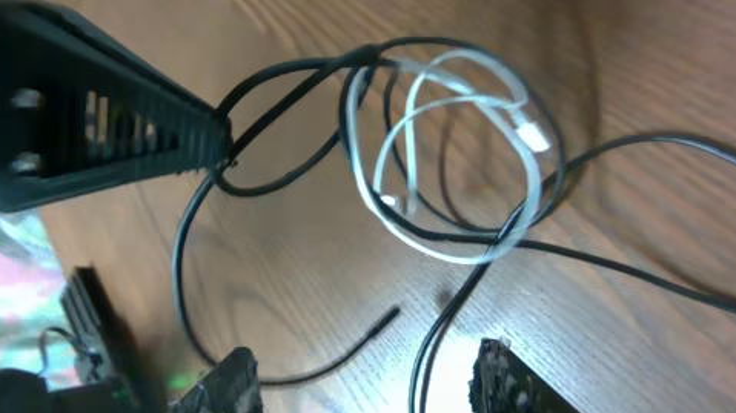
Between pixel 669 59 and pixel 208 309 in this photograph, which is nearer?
pixel 669 59

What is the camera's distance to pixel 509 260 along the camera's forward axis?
0.320 m

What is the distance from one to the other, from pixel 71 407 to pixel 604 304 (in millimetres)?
491

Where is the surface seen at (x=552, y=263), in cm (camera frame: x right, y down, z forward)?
(11.1, 3.4, 30.4)

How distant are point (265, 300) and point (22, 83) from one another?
0.321m

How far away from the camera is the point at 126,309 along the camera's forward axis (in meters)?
0.583

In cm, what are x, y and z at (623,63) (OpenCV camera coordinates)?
(14.8, -8.3, 29.4)

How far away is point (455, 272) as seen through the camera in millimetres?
340

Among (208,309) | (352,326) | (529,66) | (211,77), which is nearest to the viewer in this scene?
(529,66)

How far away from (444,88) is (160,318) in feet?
1.296

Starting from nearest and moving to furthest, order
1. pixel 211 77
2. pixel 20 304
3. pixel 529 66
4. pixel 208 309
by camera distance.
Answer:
1. pixel 529 66
2. pixel 208 309
3. pixel 211 77
4. pixel 20 304

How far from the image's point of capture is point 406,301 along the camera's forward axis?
361mm

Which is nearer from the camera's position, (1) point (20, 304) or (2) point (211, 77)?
(2) point (211, 77)

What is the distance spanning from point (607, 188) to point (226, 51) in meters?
0.399

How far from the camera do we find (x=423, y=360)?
34.7 centimetres

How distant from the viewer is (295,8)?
0.465 meters

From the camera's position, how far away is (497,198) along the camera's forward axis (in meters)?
0.329

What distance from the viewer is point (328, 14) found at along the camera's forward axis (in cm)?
44.0

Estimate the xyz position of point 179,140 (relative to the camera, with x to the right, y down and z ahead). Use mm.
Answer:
(-69, -24, 179)

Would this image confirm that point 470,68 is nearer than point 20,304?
Yes

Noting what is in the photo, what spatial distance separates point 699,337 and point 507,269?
0.105 metres

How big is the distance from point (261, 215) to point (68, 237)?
40.6 cm

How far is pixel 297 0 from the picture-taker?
0.465 m
